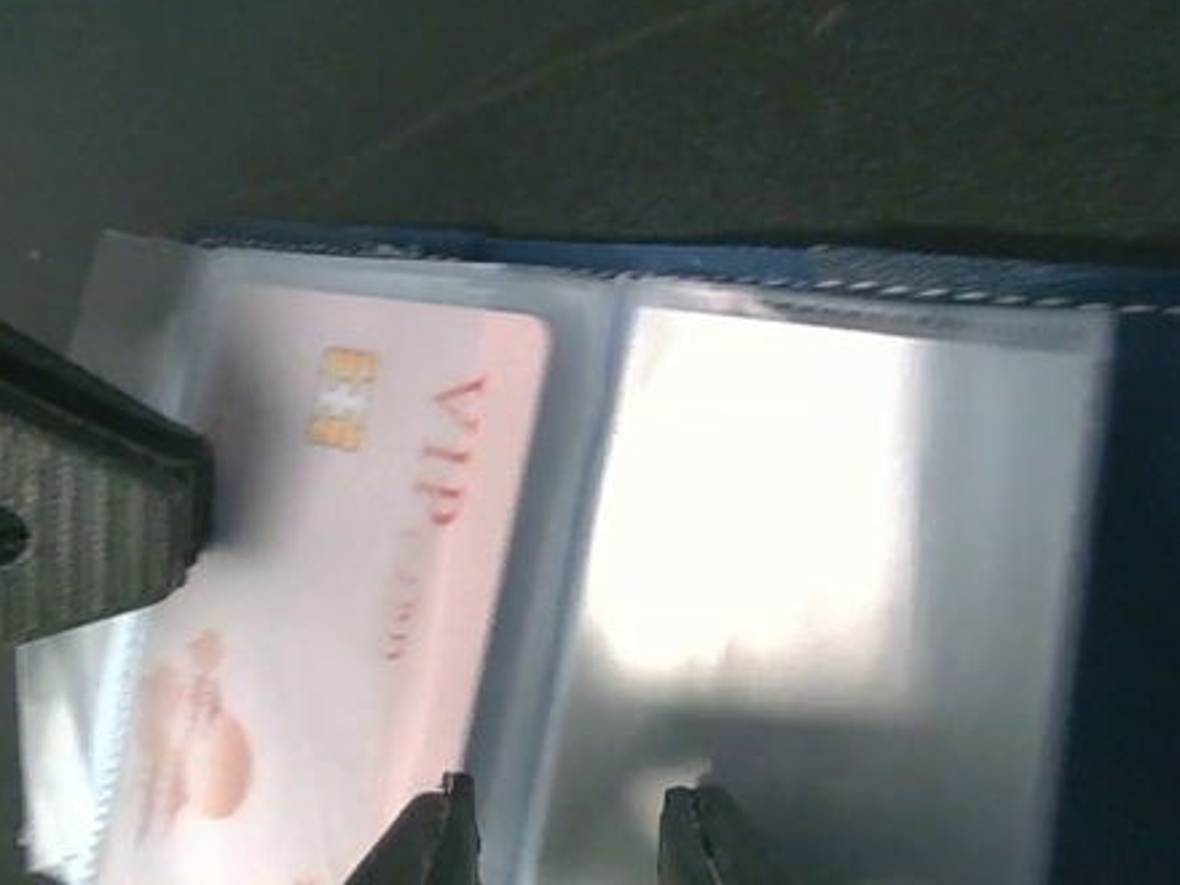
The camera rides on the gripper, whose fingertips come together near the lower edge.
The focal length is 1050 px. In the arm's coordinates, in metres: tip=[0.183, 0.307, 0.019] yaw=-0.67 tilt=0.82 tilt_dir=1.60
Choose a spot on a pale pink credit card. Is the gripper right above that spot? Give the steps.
Pale pink credit card: pixel (301, 679)
Going straight down, the gripper lands at: (600, 836)
Offset right in the picture ≈ -0.034 m
Offset up in the picture ≈ 0.014 m
Picture right, in the arm's axes = (cos(yaw), sin(yaw)) = (cos(-0.67), sin(-0.67)) = (0.784, -0.621)
Picture up, in the arm's axes = (-sin(yaw), cos(yaw)) = (0.621, 0.784)
Move = offset right * picture right + offset up * picture up = -0.034 * (0.784, -0.621) + 0.014 * (0.621, 0.784) = (-0.018, 0.032) m
Target = tip + move = (0.183, 0.307) + (-0.018, 0.032) = (0.165, 0.339) m
Length of the move = sqrt((-0.018)^2 + 0.032^2) = 0.037 m
Lined up (within 0.02 m)? 0.037 >= 0.02, so no
